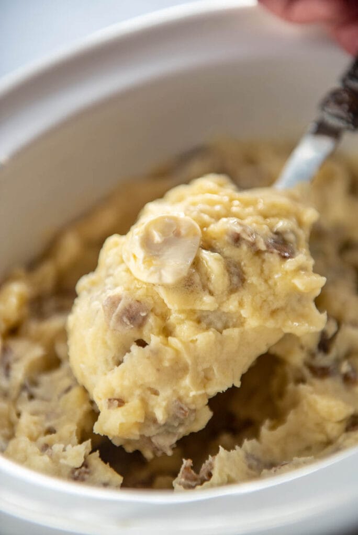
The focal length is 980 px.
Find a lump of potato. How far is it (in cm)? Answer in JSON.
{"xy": [189, 307], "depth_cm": 30.3}
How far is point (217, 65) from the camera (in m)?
0.38
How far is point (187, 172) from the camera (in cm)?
40.0
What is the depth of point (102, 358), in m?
0.31
